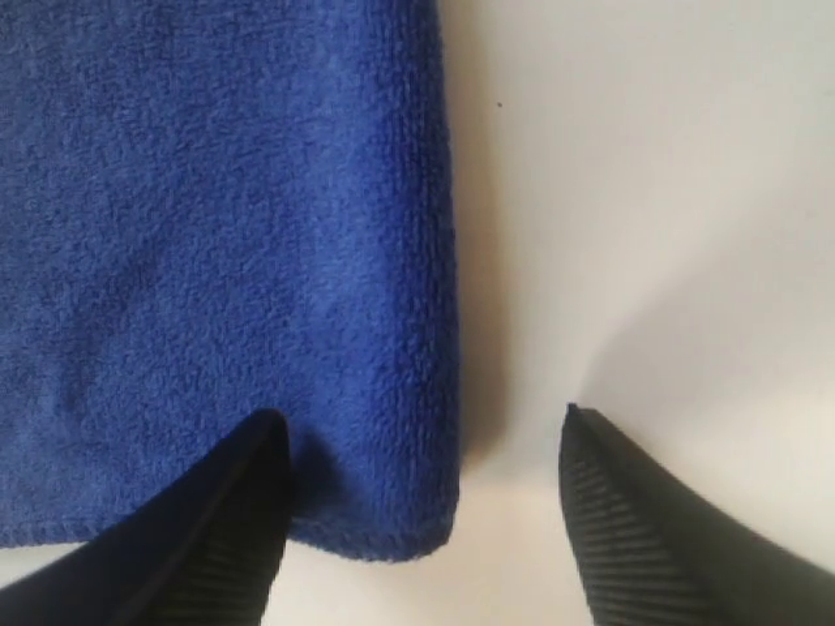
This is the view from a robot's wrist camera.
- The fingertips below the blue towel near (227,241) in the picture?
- Yes.
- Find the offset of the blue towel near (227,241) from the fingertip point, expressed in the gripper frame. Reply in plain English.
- For the jaws to reach the blue towel, they need to travel 37 mm to the left, 37 mm up and 14 mm forward.
